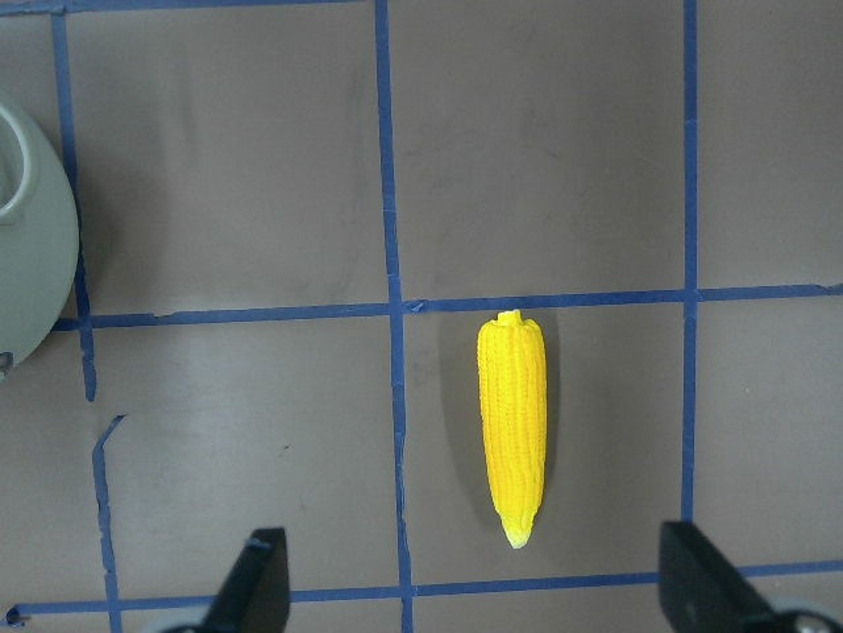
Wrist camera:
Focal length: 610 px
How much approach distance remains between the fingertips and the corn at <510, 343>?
About 290 millimeters
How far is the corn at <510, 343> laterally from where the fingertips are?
Right by 48 millimeters
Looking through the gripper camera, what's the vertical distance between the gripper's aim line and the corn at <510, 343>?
Up by 10 millimeters
